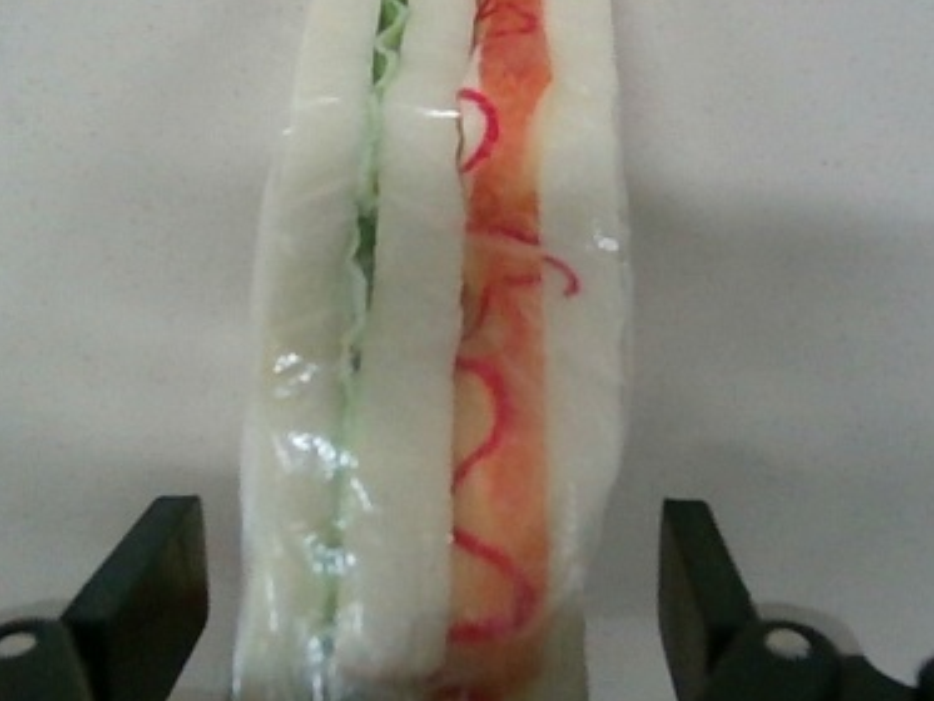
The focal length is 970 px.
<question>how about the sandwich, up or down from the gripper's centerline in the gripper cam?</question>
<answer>up</answer>
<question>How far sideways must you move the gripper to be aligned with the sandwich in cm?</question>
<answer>0.3 to the right</answer>
